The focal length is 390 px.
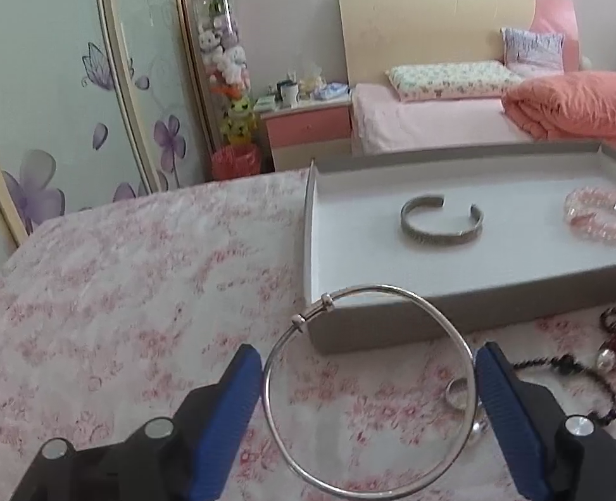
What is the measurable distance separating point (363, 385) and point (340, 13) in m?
2.155

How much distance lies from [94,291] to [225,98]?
1.946 metres

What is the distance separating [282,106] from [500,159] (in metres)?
1.742

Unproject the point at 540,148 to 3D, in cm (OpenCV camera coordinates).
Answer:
(23.8, -10.9, 34.3)

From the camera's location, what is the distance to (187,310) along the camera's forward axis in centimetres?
27.0

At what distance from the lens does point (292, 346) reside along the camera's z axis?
225 millimetres

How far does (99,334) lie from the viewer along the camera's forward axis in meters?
0.264

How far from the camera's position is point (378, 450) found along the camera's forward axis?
0.524 feet

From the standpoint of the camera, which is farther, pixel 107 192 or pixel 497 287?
pixel 107 192

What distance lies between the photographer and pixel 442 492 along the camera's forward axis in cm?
13.5

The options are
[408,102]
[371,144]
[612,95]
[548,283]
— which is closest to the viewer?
[548,283]

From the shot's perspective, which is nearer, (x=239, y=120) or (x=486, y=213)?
(x=486, y=213)

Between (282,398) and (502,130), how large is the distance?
1426 mm

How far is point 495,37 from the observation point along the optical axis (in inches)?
71.74

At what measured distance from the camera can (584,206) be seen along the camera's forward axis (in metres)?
0.274

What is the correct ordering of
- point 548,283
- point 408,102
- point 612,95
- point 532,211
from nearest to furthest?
point 548,283 → point 532,211 → point 612,95 → point 408,102

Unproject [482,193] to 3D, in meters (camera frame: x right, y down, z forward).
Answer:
(0.159, -0.053, 0.330)

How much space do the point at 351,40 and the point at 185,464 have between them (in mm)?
2220

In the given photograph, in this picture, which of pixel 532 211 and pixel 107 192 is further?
pixel 107 192

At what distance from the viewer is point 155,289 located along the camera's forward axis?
0.299 meters

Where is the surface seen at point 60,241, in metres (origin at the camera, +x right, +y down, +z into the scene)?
(-0.319, -0.012, 0.425)

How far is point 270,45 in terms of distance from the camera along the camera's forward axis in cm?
201.5

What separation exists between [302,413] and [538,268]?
183 mm
